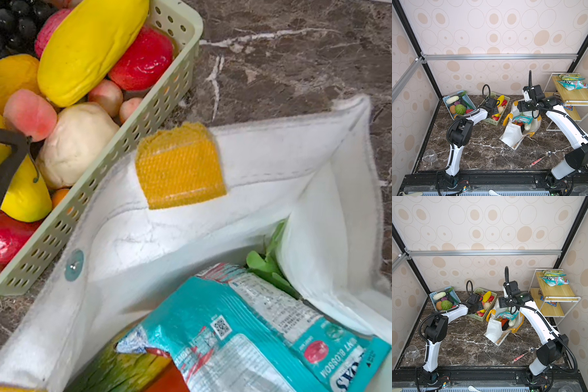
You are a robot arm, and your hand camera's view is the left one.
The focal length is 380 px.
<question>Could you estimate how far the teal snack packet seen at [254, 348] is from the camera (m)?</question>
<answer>About 0.250 m</answer>
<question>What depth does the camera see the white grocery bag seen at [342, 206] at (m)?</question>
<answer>About 0.172 m</answer>
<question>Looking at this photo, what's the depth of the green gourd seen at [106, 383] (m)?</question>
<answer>About 0.272 m</answer>
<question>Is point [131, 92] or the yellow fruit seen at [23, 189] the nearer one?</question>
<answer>The yellow fruit seen at [23, 189]</answer>
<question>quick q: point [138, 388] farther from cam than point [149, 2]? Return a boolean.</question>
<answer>False</answer>
